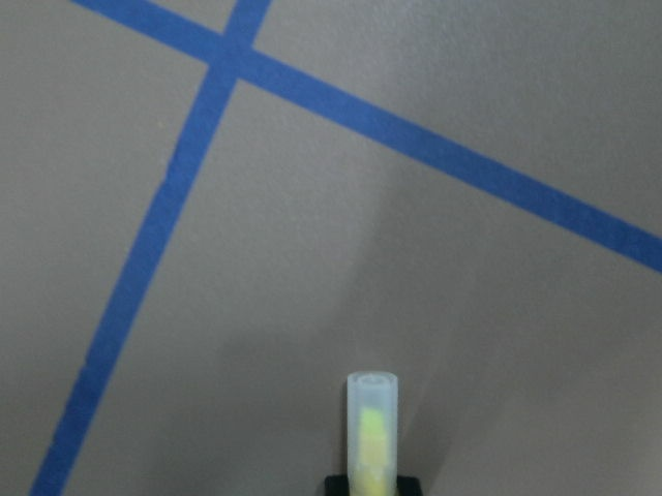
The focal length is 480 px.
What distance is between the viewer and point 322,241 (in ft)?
0.51

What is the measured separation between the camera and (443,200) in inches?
6.06

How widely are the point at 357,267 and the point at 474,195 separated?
44mm

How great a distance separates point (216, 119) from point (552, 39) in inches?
4.31

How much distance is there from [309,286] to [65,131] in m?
0.09

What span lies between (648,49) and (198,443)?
19.4 cm

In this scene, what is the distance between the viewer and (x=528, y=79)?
0.15 meters

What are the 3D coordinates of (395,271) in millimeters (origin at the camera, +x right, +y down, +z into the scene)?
(21, 8, 155)

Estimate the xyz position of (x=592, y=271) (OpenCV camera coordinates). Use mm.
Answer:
(85, 8, 155)

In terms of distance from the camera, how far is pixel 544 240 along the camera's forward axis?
155mm

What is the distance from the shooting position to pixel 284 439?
0.522 ft

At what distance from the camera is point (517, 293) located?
0.511 feet

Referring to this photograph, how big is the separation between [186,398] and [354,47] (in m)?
0.13

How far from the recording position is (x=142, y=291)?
0.16 m

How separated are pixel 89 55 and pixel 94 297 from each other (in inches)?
3.06

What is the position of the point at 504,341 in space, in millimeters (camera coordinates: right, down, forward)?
(57, 31, 157)

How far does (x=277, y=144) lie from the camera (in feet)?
0.50

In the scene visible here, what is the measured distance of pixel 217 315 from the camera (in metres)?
0.16
